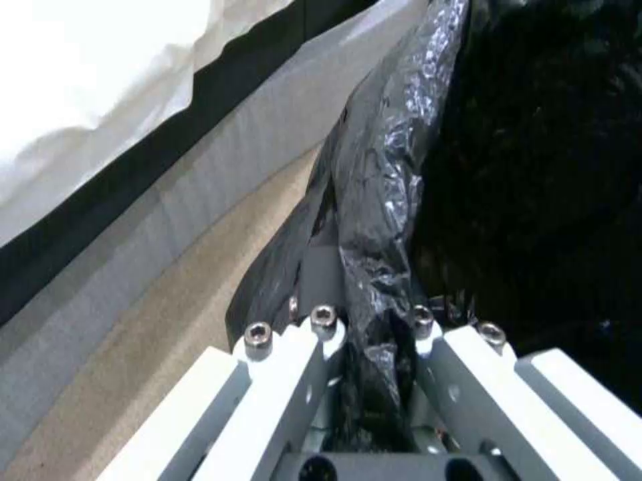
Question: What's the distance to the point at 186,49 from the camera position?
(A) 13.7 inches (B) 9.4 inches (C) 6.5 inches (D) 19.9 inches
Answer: (A) 13.7 inches

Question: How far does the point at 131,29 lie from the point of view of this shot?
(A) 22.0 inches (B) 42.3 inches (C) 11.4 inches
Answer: (C) 11.4 inches

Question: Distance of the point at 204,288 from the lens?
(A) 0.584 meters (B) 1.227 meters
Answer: (A) 0.584 meters

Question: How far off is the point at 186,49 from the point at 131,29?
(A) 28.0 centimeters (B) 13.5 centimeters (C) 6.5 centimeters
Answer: (C) 6.5 centimeters

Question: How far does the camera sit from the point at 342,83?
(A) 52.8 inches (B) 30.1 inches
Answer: (B) 30.1 inches

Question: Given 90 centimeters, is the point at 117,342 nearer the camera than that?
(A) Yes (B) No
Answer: (A) Yes

